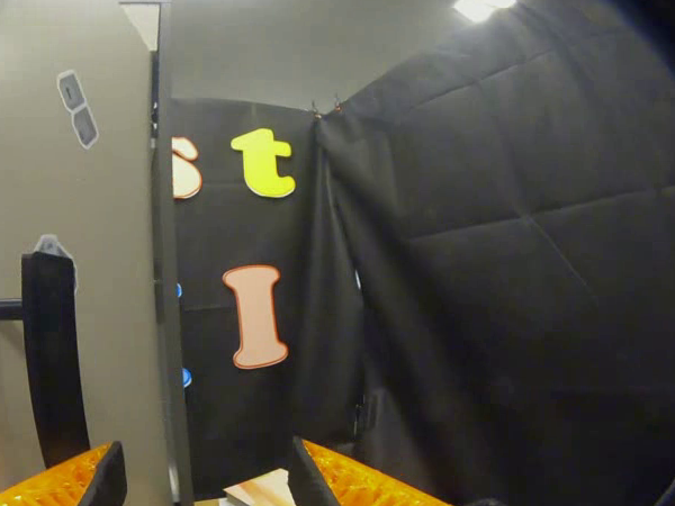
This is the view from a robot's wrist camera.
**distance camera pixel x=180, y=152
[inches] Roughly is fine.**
~39 inches

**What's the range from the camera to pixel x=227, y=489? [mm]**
~619 millimetres

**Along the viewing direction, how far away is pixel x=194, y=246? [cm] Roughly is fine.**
~93 centimetres

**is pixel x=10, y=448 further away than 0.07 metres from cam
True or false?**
True

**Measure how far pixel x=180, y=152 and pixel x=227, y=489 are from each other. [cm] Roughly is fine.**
~106 centimetres

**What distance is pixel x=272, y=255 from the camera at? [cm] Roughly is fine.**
~105 centimetres

